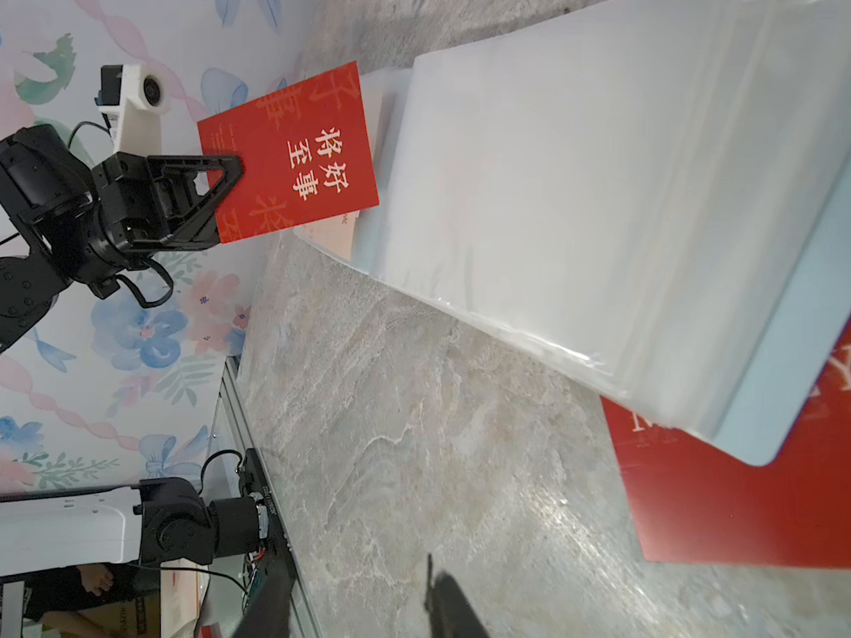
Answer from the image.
Quick one: fingertip distance to the MONEY card at (827, 497)? Round it.
=> 0.15 m
